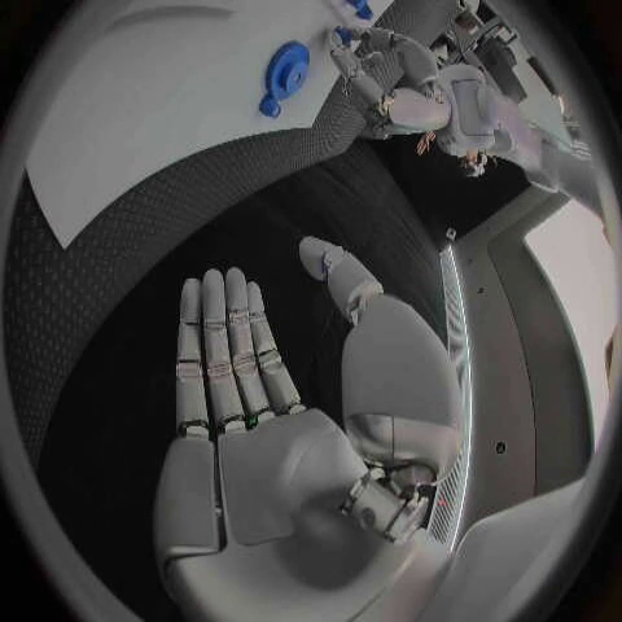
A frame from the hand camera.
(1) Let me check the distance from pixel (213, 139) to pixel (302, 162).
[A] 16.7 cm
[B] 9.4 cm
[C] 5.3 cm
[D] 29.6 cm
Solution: [D] 29.6 cm
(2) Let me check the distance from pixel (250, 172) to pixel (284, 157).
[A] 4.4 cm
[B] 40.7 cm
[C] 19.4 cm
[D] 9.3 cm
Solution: [D] 9.3 cm
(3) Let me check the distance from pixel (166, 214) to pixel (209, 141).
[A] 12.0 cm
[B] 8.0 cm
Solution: [B] 8.0 cm
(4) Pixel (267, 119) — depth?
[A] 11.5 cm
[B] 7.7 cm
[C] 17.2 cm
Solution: [C] 17.2 cm
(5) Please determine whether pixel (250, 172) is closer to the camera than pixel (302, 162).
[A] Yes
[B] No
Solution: [A] Yes
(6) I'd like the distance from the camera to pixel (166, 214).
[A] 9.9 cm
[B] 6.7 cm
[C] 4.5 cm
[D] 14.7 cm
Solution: [D] 14.7 cm
